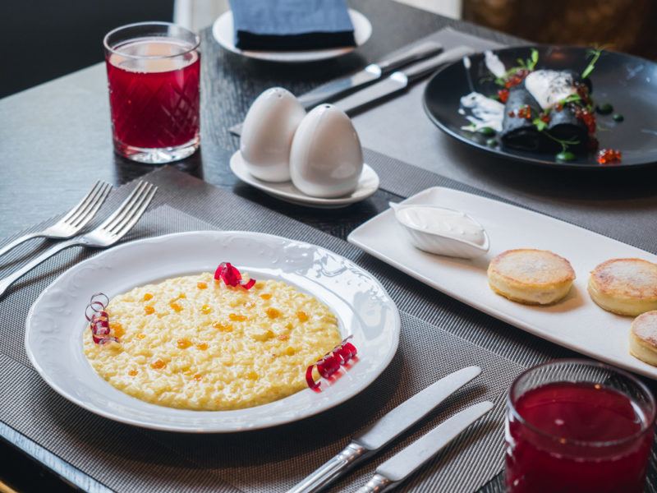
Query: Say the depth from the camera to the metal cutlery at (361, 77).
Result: 1.196 metres.
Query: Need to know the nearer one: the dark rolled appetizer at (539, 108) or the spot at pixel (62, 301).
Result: The spot at pixel (62, 301).
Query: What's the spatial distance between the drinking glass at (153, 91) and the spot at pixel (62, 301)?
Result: 0.241 metres.
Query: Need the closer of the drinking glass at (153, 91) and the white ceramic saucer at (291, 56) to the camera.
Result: The drinking glass.
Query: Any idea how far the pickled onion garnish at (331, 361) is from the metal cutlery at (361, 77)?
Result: 0.447 metres.
